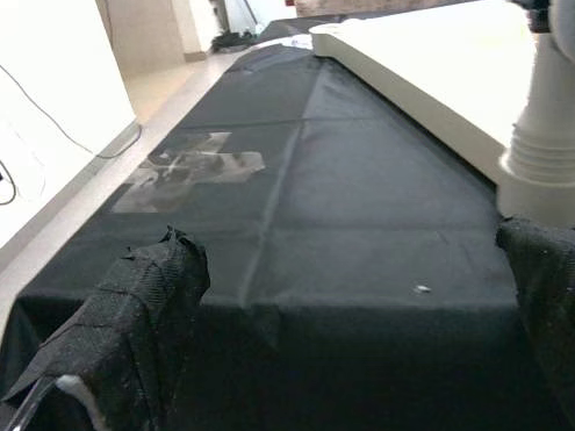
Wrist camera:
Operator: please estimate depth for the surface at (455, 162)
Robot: 0.368 meters
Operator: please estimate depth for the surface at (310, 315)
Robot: 0.251 meters
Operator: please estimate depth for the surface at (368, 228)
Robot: 0.309 meters
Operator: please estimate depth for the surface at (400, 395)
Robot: 0.245 meters
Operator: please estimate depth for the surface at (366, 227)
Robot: 0.311 meters
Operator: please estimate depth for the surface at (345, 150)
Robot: 0.415 meters
